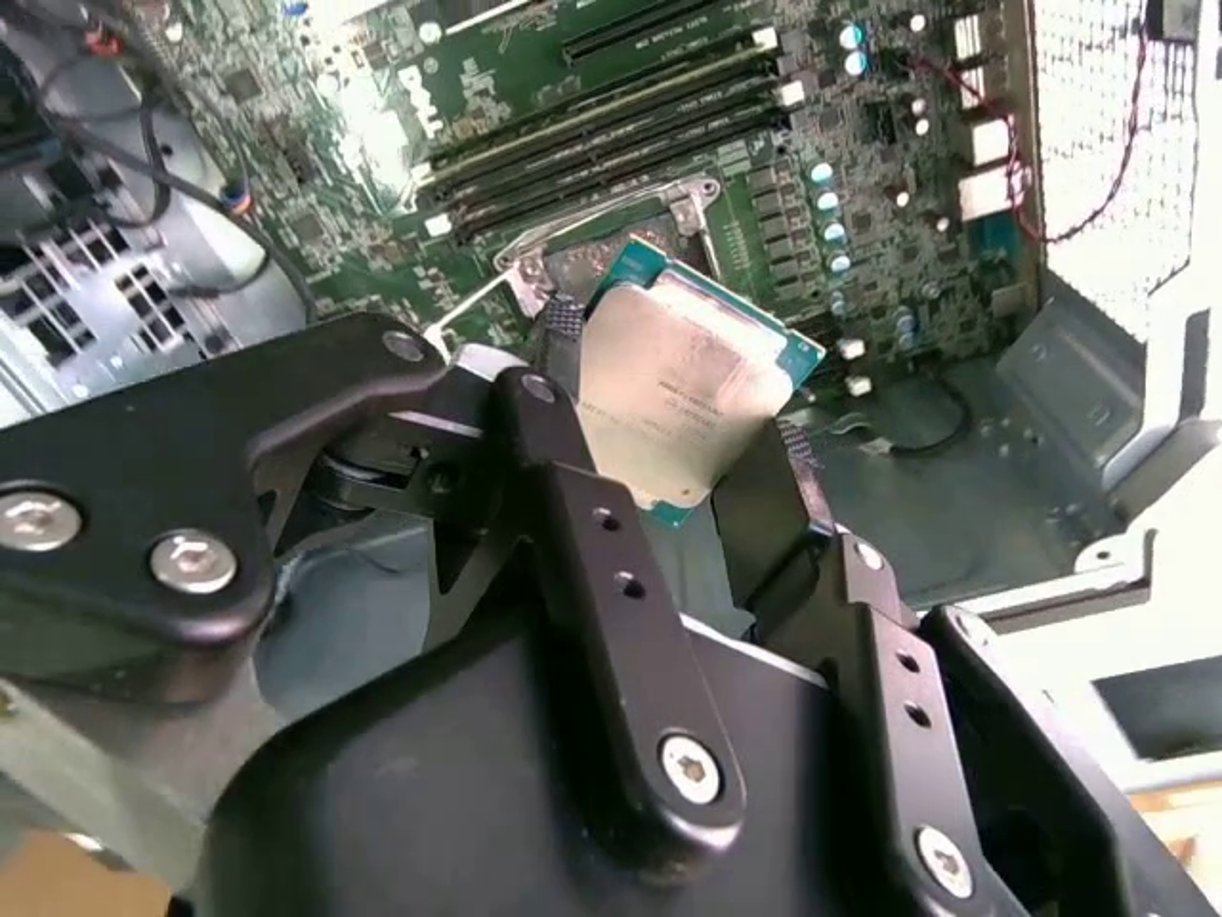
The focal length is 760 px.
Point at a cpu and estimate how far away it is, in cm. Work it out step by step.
Pixel: (678, 394)
Opposite edges: (581, 332), (750, 437)
Apparent size = √((750 - 581)² + (437 - 332)²) = 199 px
Physical size ≈ 4.0 cm
Distance = focal length × physical size / apparent size = 760 × 4.0 / 199 = 15.3 cm
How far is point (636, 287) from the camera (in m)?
0.137
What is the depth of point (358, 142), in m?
0.309
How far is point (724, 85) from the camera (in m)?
0.289
